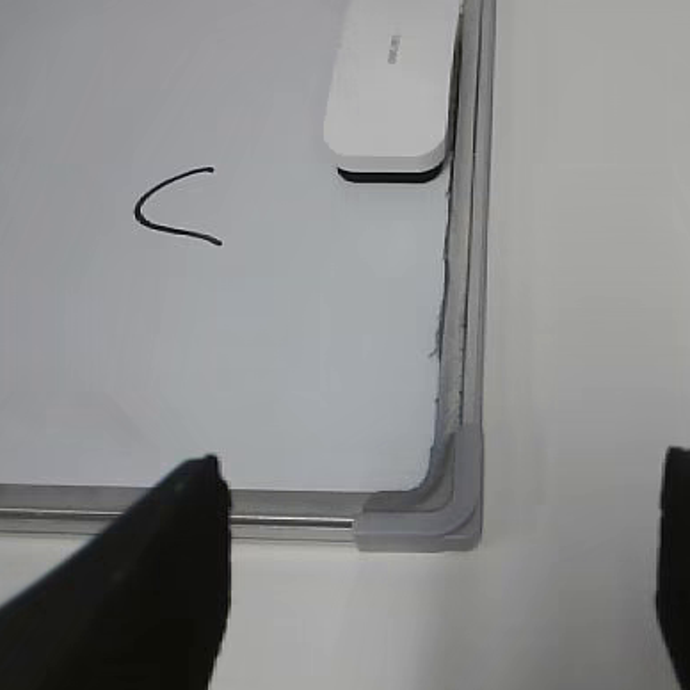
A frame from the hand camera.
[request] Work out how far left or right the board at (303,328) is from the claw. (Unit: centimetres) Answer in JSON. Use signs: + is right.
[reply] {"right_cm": -5.8}
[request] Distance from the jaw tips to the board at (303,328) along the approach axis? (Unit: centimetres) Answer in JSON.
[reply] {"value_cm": 26.8}
